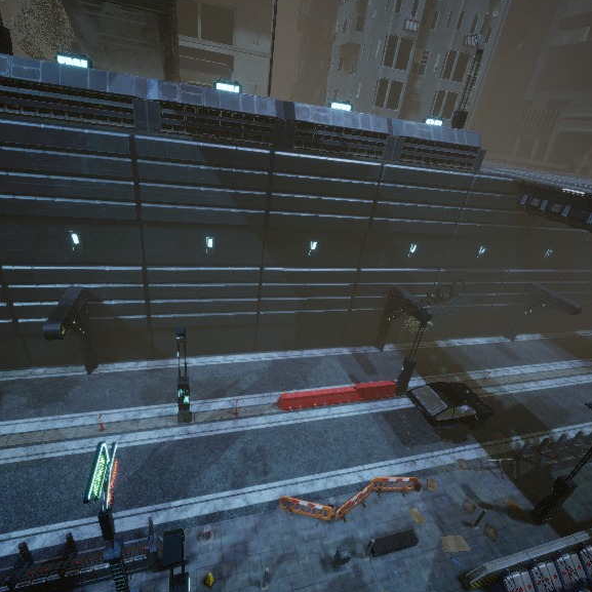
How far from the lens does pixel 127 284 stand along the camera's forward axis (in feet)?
54.6

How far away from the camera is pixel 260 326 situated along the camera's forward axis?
2027 centimetres

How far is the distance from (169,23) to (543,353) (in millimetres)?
32847

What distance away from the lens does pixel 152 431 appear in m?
15.0

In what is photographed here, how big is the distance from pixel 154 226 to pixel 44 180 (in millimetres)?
4459

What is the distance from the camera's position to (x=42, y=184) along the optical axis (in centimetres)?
1362

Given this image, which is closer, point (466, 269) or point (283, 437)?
point (283, 437)

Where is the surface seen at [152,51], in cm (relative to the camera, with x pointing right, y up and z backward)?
(-808, 1373, -1855)

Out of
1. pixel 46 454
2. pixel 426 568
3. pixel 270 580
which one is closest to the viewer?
pixel 270 580

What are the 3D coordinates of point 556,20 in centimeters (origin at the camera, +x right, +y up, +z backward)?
(3119, 3300, -3970)

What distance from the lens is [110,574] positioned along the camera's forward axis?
1004 centimetres

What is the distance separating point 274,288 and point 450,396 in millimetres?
10751

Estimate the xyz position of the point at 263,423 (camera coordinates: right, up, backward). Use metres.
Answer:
(-1.62, -6.31, -16.21)

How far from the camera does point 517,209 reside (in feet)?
69.8

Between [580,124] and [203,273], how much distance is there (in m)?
45.5

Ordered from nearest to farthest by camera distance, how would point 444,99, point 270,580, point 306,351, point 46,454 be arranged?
point 270,580
point 46,454
point 306,351
point 444,99

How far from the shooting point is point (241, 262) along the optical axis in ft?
58.8

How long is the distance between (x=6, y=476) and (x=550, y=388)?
96.5 feet

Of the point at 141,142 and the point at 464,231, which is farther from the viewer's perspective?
the point at 464,231

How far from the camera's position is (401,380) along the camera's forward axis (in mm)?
18722

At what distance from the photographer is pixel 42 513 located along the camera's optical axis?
1151 centimetres

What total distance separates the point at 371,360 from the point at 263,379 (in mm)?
7574

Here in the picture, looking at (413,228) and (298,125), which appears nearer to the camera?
(298,125)
